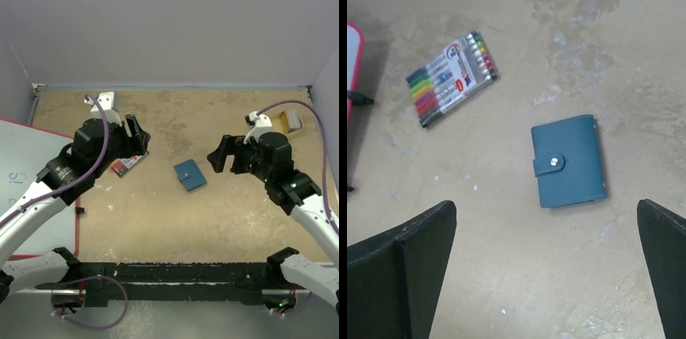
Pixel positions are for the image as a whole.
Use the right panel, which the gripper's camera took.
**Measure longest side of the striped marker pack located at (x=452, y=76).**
14.1 centimeters

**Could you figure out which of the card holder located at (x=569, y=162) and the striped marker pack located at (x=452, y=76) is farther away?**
the striped marker pack

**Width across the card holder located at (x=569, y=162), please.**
8.0 centimeters

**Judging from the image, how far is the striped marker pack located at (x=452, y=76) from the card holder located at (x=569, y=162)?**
23.6 centimeters

